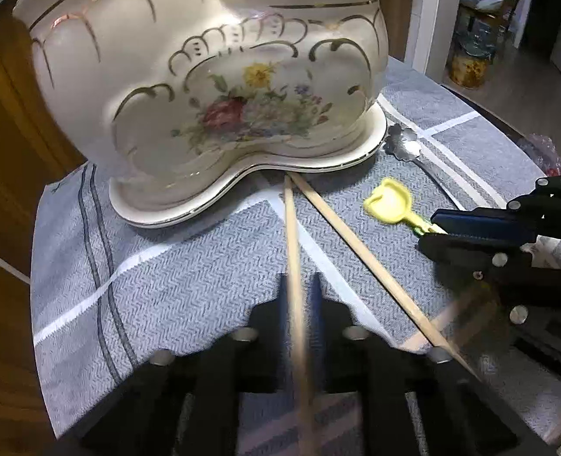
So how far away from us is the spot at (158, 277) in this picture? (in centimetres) 14.0cm
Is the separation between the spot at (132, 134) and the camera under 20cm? Yes
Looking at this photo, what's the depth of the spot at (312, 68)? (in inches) 3.5in
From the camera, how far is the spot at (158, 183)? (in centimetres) 12.1cm
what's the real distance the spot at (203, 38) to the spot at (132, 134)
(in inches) 1.8in
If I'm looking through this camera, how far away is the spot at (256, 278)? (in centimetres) 13.5cm
